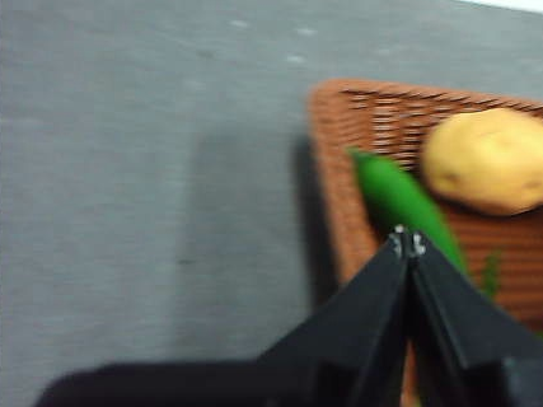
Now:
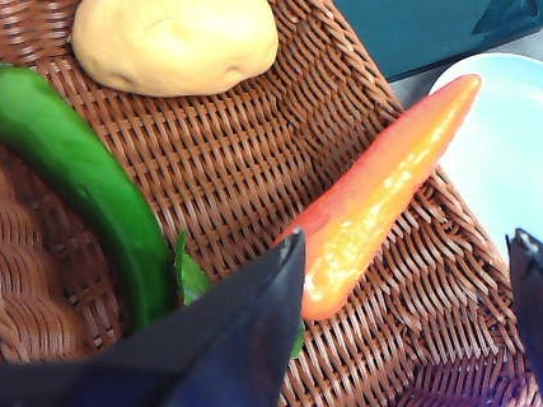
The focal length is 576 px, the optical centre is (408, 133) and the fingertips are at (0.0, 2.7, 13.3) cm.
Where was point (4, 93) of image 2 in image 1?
[373, 167]
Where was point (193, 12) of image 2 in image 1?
[511, 132]
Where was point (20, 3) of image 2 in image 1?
[393, 131]
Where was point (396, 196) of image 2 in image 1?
out of view
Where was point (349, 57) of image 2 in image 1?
out of view
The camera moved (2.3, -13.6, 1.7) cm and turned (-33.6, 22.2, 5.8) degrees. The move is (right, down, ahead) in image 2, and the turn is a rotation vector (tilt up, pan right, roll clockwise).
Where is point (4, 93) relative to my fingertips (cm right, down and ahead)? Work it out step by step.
Match in image 1: (373, 167)
Lens distortion: small
With the camera's turn undone = (373, 167) rotated by (33.6, -22.2, -5.8) degrees = (81, -207)
Disparity in y = -207 − 93 = -300 px
Pixels from centre = -207 − 133 = -340 px
Depth = (focal length × move down − pixels from centre × move ahead) / disparity = (576 × (-13.6) − (-340) × 1.7) / (-300) = (-7833.6 − (-578)) / (-300) = -7255.6 / (-300) = 24.2 cm
Right of the camera = (x − centre x) × depth / focal length = (4 − 408) × 24.2 / 576 = -17.0 cm
Down from the camera = (y − centre y) × depth / focal length = (93 − 133) × 24.2 / 576 = -1.7 cm
From the fingertips = (right, down, depth) − fingertips = (-17.0, -1.7, 24.2) − (0.0, 2.7, 13.3) = (-17.0, -4.4, 10.9) cm
Is that point where the fingertips would close? no
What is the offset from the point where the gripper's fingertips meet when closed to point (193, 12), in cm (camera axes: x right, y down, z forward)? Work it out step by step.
Match in image 1: (511, 132)
Lens distortion: small
With the camera's turn undone = (511, 132) rotated by (33.6, -22.2, -5.8) degrees = (254, -258)
Disparity in y = -258 − 12 = -270 px
Pixels from centre = -258 − 133 = -391 px
Depth = (focal length × move down − pixels from centre × move ahead) / disparity = (576 × (-13.6) − (-391) × 1.7) / (-270) = (-7833.6 − (-664.7)) / (-270) = -7168.9 / (-270) = 26.6 cm
Right of the camera = (x − centre x) × depth / focal length = (193 − 408) × 26.6 / 576 = -9.9 cm
Down from the camera = (y − centre y) × depth / focal length = (12 − 133) × 26.6 / 576 = -5.6 cm
From the fingertips = (right, down, depth) − fingertips = (-9.9, -5.6, 26.6) − (0.0, 2.7, 13.3) = (-9.9, -8.3, 13.3) cm
Is that point where the fingertips would close? no
